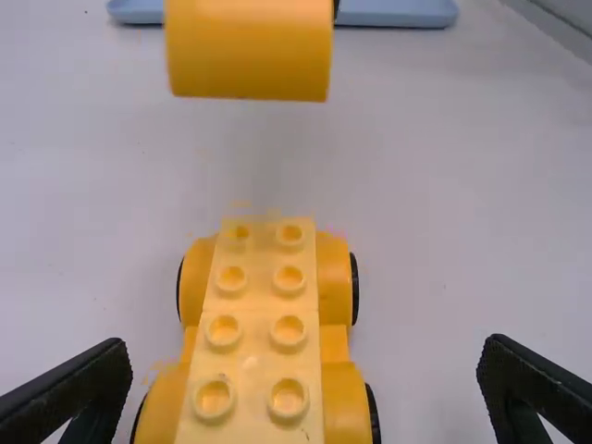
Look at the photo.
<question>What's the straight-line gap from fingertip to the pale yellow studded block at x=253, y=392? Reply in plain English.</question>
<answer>From the fingertips, the distance to the pale yellow studded block at x=253, y=392 comes to 1.7 cm.</answer>
